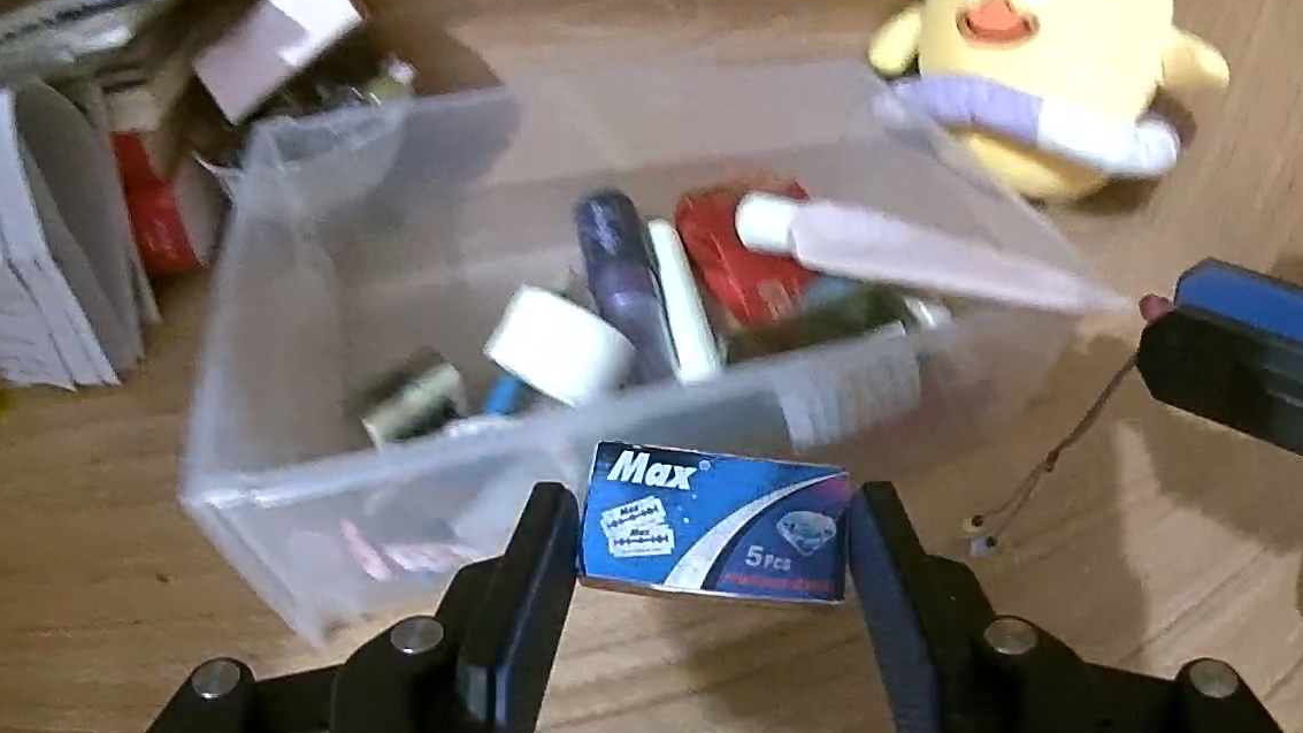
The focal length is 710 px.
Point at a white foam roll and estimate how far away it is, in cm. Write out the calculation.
Location: (546, 340)
Endpoints: (539, 392), (585, 310)
Span in the image = sqrt((585 - 539)^2 + (392 - 310)^2) = 94 px
Physical span: about 2.8 cm
Distance = focal length * physical span / span in the image = 710 * 2.8 / 94 = 21.1 cm
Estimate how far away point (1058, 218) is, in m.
0.377
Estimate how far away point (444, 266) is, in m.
0.283
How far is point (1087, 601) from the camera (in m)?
0.201
